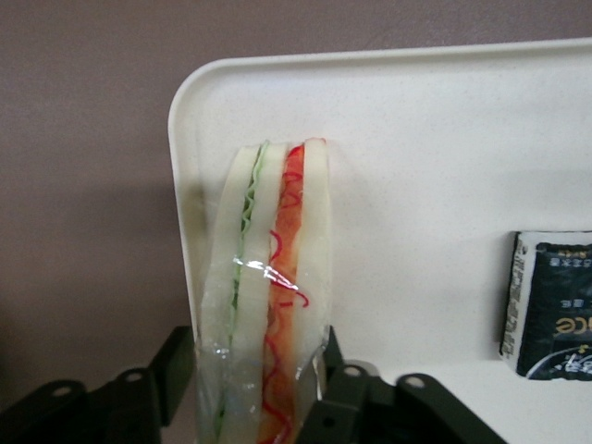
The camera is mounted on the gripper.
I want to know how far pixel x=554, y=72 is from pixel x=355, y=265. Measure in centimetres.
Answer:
13.6 cm
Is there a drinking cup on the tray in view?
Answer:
No, there is no cup in view on the tray.
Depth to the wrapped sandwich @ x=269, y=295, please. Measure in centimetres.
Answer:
14.5 cm
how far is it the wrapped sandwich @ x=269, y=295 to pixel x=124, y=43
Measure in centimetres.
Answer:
15.1 cm
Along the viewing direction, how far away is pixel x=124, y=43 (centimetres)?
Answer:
18.5 cm
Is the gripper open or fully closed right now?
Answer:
Partly open
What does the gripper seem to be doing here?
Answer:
It seems to be picking up or setting down a wrapped sandwich on a tray.
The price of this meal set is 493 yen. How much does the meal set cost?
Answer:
493 yen
